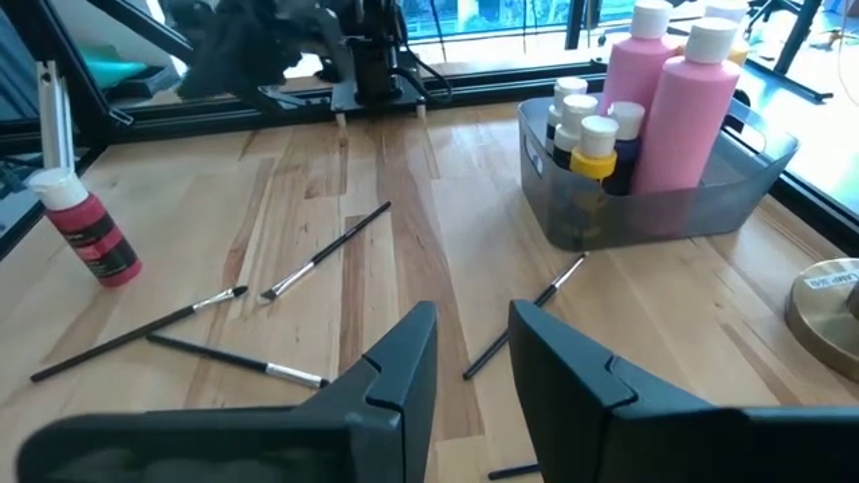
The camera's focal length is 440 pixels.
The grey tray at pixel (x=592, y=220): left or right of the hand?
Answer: Right, that's it.
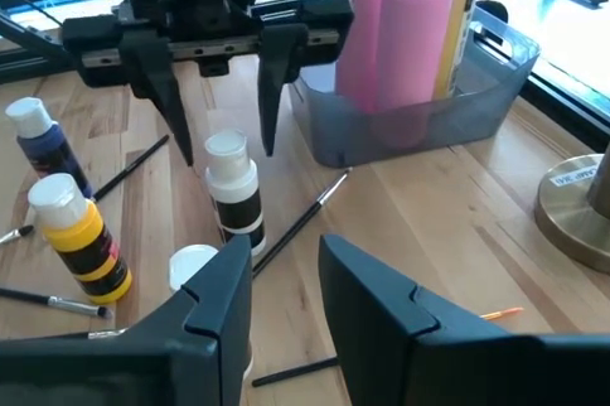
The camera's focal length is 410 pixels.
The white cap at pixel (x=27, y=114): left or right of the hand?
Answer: Left, that's it.
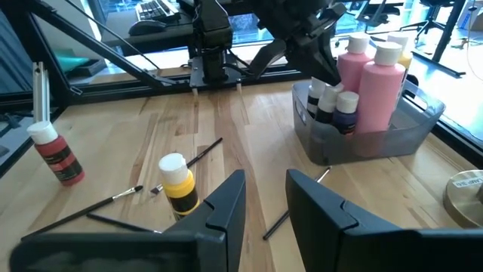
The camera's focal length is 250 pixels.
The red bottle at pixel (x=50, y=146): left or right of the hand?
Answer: Left, that's it.
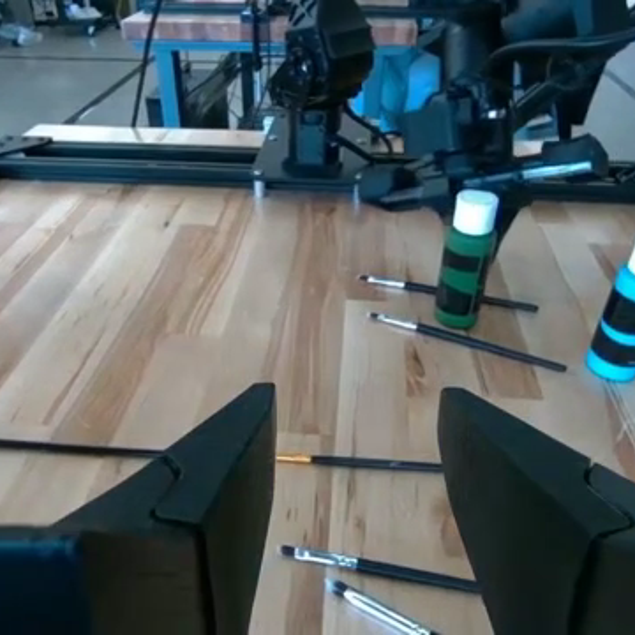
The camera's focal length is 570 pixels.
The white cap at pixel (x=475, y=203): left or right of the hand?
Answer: Right, that's it.
